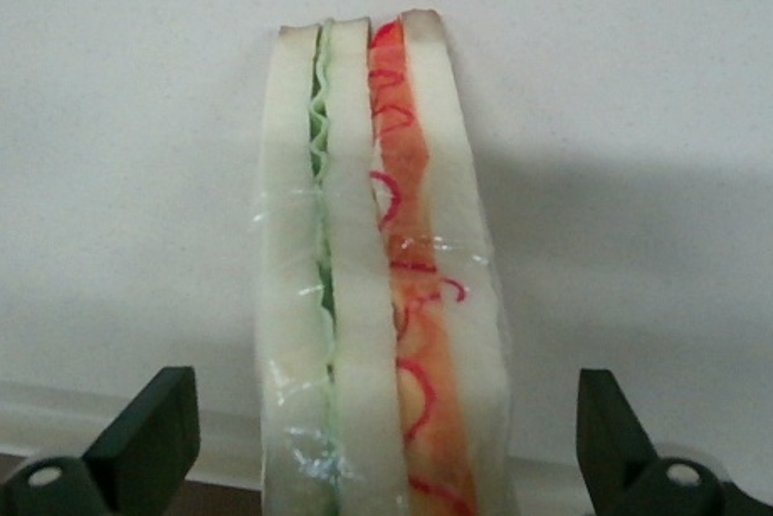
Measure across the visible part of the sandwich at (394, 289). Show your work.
Real size ≈ 4.8 cm
Edge pixels: (255, 294), (500, 286)
Size in the image = sqrt((500 - 255)^2 + (294 - 286)^2) = 245 px
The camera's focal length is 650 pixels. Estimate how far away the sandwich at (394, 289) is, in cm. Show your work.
Distance from the camera = focal length * real size / size in the image = 650 * 4.8 / 245 = 12.7 cm
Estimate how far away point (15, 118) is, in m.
0.196
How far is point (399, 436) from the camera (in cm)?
11.3
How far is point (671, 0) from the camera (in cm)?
18.6
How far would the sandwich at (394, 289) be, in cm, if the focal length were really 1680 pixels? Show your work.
Distance from the camera = focal length * real size / size in the image = 1680 * 4.8 / 245 = 32.9 cm
